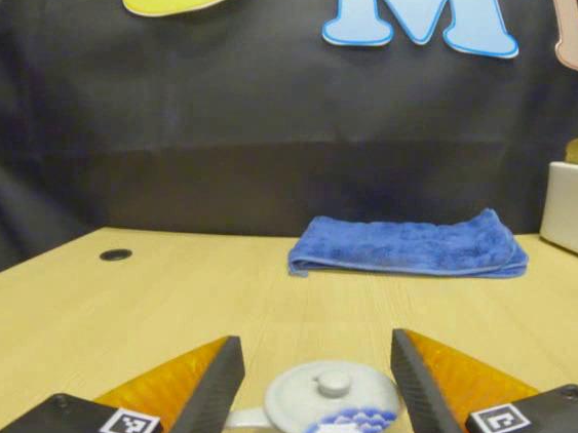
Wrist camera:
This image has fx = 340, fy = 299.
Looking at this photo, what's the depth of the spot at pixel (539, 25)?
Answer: 0.421 meters
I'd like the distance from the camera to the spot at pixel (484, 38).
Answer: 0.458 meters
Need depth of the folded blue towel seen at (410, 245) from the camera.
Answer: 0.490 meters
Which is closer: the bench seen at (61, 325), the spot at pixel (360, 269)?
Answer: the bench seen at (61, 325)
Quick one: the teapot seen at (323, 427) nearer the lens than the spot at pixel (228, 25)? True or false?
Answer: true
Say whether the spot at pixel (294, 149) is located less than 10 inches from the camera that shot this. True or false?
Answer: false
